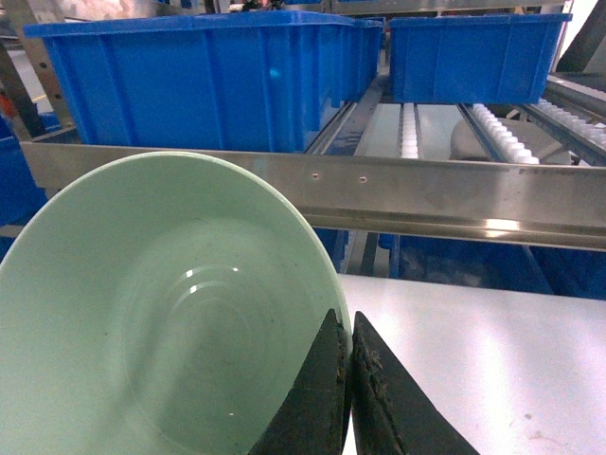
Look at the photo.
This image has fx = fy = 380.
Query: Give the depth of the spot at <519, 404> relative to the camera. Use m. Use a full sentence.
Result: Seen from the camera, the spot at <519, 404> lies at a depth of 0.384 m.
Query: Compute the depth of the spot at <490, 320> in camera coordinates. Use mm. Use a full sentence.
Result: Seen from the camera, the spot at <490, 320> lies at a depth of 473 mm.
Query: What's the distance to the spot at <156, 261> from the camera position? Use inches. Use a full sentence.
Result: The depth of the spot at <156, 261> is 6.0 in.
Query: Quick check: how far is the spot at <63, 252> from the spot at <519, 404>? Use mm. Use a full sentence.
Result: In the real scene, the spot at <63, 252> and the spot at <519, 404> are separated by 425 mm, point to point.
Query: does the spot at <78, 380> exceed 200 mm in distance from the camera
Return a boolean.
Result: False
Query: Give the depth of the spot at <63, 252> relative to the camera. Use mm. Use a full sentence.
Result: In camera coordinates, the spot at <63, 252> has a depth of 133 mm.
